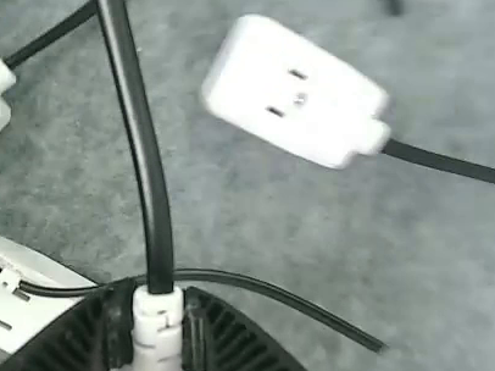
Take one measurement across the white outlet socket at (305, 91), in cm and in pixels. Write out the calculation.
Physical size ≈ 3.0 cm
Endpoints: (278, 146), (325, 52)
Apparent size = √((325 − 278)² + (146 − 52)²) = 105 px
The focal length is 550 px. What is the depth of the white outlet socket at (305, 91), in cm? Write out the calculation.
Depth = focal length × physical size ÷ apparent size = 550 × 3.0 ÷ 105 = 15.7 cm
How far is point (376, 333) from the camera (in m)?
0.224
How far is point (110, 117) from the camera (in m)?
0.176
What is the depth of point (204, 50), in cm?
17.2
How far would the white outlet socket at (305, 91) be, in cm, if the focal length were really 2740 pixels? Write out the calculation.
Depth = focal length × physical size ÷ apparent size = 2740 × 3.0 ÷ 105 = 78.3 cm
